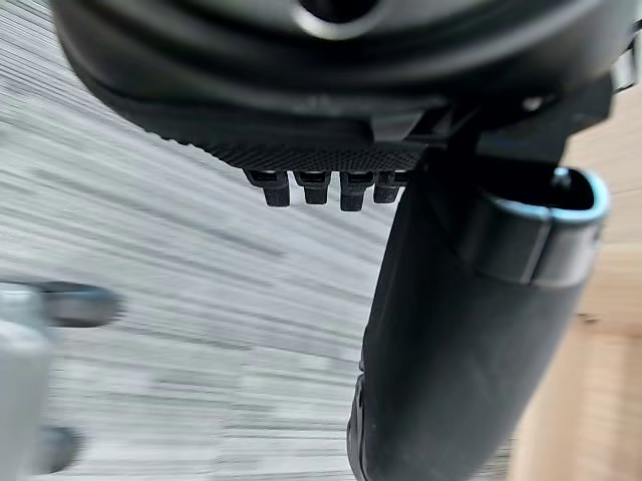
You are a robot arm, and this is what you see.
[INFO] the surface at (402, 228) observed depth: 2.4 inches.
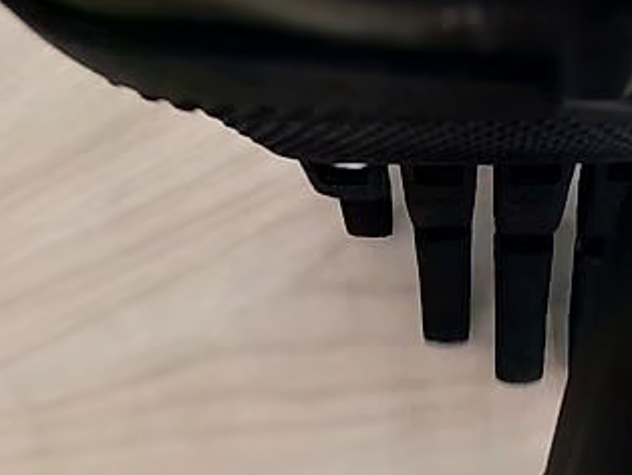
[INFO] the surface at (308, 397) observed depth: 8.9 inches.
